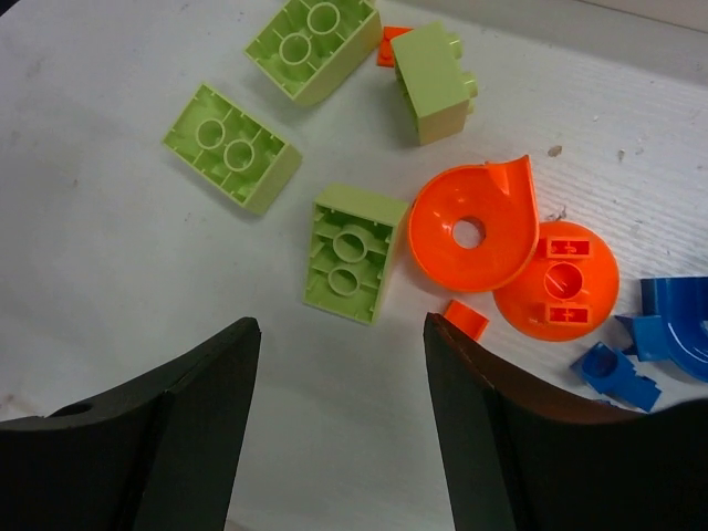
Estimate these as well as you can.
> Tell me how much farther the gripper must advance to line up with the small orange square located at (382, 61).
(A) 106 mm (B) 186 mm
(A) 106 mm
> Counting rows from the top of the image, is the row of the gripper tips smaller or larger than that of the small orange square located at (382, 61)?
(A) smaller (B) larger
(B) larger
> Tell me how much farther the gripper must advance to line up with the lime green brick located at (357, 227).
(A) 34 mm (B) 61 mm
(A) 34 mm
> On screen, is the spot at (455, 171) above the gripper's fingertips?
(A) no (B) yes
(B) yes
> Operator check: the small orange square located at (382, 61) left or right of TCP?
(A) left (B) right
(B) right
